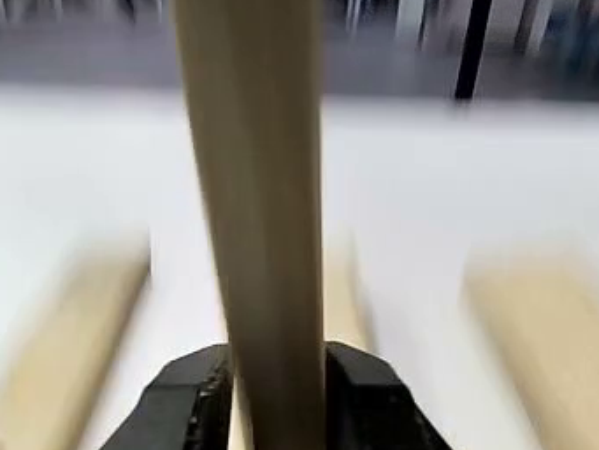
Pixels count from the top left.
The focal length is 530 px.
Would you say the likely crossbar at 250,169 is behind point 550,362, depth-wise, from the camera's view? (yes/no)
no

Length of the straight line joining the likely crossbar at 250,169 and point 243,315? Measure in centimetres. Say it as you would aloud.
two centimetres

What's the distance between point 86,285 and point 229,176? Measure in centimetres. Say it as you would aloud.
nineteen centimetres

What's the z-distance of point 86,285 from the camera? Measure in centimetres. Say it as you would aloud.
twenty-three centimetres

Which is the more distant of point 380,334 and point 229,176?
point 380,334

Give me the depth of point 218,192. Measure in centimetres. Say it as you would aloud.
six centimetres

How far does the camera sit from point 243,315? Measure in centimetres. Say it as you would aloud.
seven centimetres

